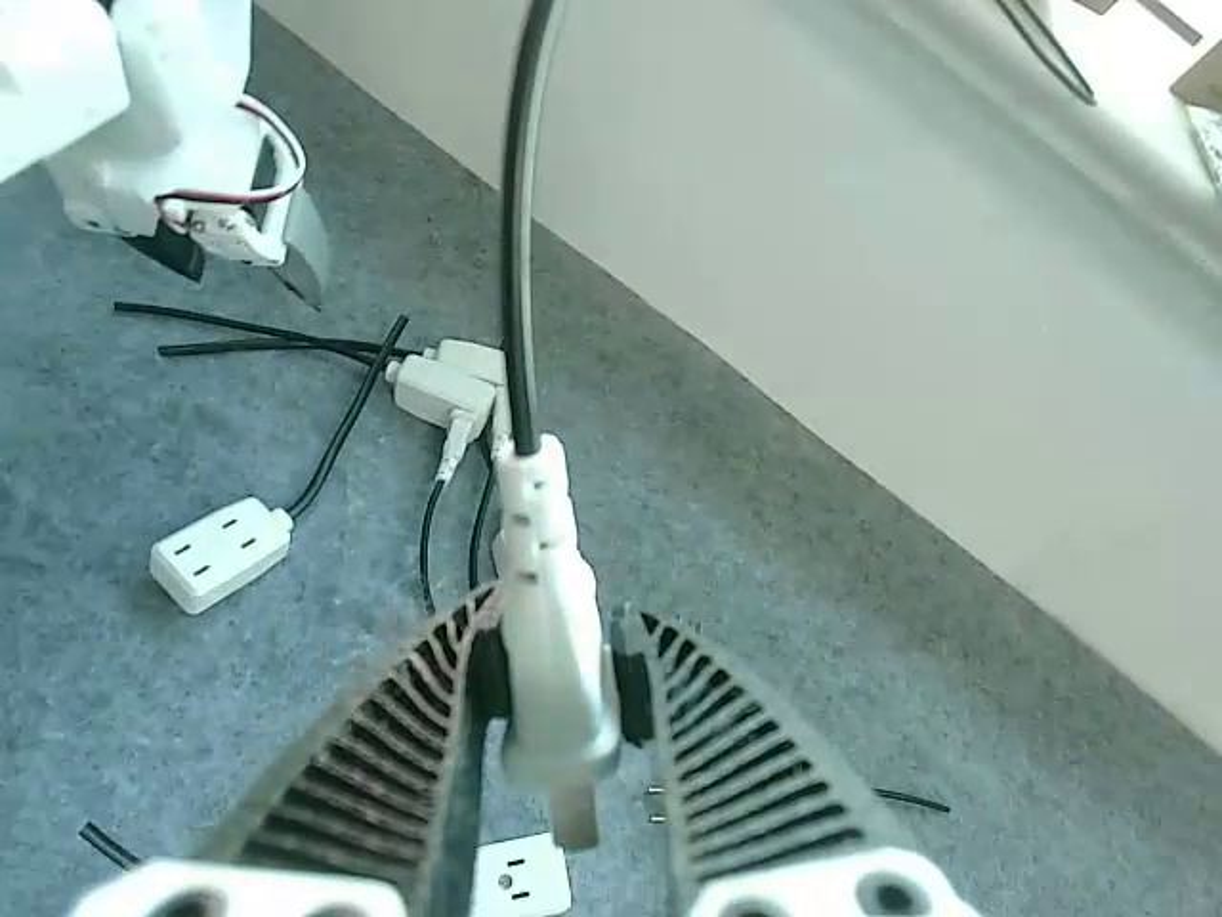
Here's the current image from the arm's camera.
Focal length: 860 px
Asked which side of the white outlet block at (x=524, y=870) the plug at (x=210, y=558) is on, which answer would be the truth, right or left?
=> Left.
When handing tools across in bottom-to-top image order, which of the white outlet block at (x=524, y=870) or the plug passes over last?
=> The plug.
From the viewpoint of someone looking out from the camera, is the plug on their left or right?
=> Left.
